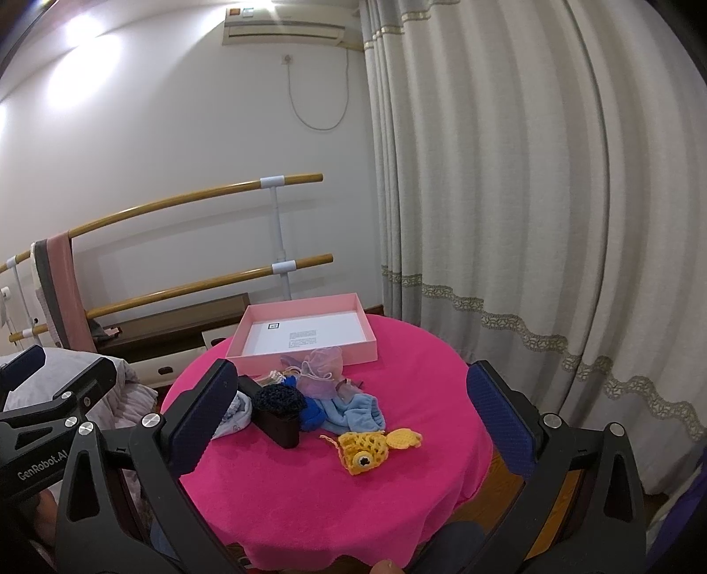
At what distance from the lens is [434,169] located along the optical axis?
1243 mm

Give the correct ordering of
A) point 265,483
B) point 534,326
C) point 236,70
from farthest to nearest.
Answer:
point 236,70 → point 534,326 → point 265,483

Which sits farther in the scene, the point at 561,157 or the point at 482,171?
the point at 482,171

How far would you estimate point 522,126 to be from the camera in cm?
79.0

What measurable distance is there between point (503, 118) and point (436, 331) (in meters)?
1.217

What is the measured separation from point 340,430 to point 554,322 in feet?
3.195

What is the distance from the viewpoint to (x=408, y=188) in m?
1.445

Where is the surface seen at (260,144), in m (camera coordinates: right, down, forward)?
(-0.551, -0.860, 1.443)

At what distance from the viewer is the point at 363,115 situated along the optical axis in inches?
64.91

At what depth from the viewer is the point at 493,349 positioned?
1151mm

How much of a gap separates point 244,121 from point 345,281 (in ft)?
4.320

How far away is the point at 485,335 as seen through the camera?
1.150 meters

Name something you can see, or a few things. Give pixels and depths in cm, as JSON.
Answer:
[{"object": "yellow crocheted fish", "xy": [369, 446], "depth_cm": 27.8}, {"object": "sheer pink pouch", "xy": [321, 369], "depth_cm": 37.8}, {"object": "pink cloth", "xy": [309, 486], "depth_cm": 26.0}, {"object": "light blue cloth", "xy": [354, 413], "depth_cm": 35.2}, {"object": "black box", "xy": [276, 422], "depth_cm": 31.1}, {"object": "open pink box", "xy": [305, 338], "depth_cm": 59.7}]

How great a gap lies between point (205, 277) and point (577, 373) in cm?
198.2

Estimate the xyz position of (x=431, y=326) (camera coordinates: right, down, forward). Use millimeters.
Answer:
(480, 246, 1555)

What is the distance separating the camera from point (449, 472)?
0.855 feet

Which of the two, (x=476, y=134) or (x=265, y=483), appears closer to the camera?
(x=265, y=483)

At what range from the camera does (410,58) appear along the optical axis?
3.375ft
